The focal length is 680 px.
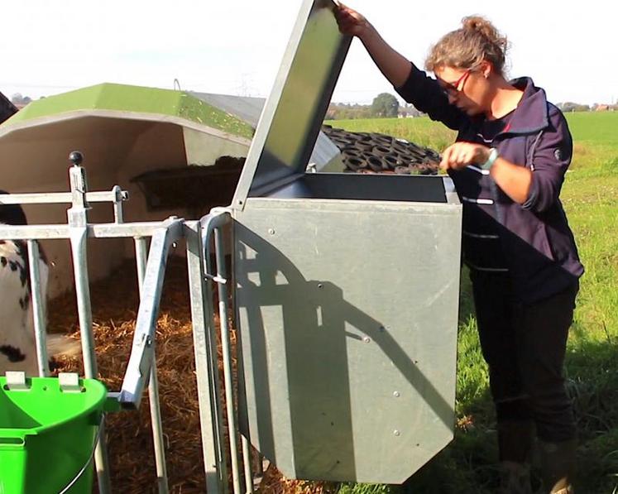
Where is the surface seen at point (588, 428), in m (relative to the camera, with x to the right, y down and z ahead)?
(1.52, 0.99, 3.69)

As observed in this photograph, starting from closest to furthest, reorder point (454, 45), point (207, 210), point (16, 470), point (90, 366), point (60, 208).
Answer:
point (16, 470)
point (90, 366)
point (454, 45)
point (60, 208)
point (207, 210)

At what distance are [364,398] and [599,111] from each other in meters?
74.2

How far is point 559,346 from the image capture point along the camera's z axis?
266 centimetres

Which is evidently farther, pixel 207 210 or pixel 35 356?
pixel 207 210

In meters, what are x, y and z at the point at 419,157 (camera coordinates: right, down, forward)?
(1.89, -1.54, 11.65)

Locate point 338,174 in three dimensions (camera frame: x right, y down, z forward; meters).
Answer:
(0.15, -0.37, 3.48)

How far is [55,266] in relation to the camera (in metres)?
5.63

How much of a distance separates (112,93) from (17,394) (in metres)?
2.70

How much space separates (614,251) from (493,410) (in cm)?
426

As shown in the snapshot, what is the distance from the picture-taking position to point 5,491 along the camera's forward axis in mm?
1439

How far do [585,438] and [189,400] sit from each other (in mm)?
2108

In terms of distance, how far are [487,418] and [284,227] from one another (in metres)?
2.22

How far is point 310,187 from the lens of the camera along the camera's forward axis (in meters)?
3.41

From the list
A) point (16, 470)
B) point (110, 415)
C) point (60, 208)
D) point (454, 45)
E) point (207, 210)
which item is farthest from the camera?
point (207, 210)

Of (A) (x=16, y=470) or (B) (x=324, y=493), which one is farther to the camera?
(B) (x=324, y=493)

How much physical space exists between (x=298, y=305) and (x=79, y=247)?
0.72 metres

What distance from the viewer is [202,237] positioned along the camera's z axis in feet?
7.00

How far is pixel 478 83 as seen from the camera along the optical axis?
8.64 feet

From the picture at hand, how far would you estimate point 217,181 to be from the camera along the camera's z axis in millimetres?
6867

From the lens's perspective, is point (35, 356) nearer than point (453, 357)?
No

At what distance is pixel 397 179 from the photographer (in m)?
3.35

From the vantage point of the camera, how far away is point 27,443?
142 cm
